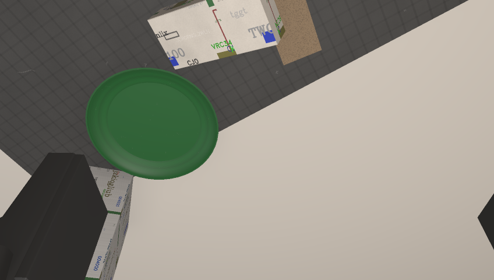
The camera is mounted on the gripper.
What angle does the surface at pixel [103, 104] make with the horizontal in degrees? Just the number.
18

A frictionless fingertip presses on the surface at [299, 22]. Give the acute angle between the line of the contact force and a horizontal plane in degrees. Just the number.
90

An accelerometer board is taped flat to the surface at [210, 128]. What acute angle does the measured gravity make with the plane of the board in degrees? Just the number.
67

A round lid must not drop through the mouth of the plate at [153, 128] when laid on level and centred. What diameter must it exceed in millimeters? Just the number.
136

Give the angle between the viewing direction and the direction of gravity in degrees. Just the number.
33

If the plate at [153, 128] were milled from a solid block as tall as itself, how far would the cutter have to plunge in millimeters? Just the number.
9

